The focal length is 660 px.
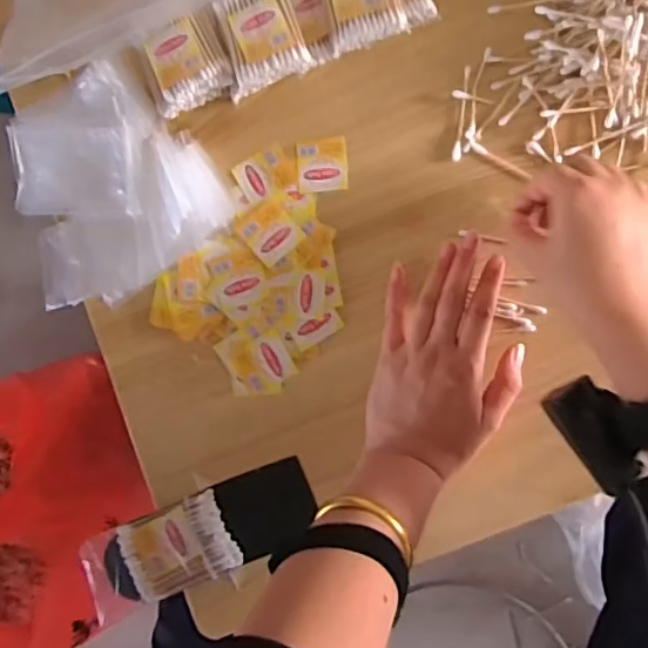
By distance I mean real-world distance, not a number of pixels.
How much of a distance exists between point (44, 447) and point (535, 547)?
27.05 inches

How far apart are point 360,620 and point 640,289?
234mm

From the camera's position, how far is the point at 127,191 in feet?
1.675

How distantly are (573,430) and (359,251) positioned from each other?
0.202 metres

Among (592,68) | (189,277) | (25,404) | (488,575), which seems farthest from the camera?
(488,575)

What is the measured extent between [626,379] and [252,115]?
1.143 ft

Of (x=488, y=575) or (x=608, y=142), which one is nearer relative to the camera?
(x=608, y=142)

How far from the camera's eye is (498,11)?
18.86 inches

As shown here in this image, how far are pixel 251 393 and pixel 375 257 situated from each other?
0.468ft

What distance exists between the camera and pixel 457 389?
1.463ft

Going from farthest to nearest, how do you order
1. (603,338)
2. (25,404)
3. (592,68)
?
1. (25,404)
2. (592,68)
3. (603,338)

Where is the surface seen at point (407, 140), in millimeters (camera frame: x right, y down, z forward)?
(65, -143, 499)

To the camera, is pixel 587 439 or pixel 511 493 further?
pixel 511 493

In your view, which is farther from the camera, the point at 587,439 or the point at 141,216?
the point at 141,216

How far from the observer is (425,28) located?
19.31 inches

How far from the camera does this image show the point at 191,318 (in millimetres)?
524

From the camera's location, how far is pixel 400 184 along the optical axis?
0.499 metres

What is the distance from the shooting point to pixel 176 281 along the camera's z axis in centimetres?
51.7

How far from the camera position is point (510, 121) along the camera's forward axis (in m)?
0.475

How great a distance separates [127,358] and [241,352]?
0.095 metres

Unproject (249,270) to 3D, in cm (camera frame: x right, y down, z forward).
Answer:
(-5.8, -4.2, 51.2)

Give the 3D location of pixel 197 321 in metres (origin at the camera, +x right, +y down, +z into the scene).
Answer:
(-0.099, -0.003, 0.525)

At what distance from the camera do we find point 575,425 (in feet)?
1.310
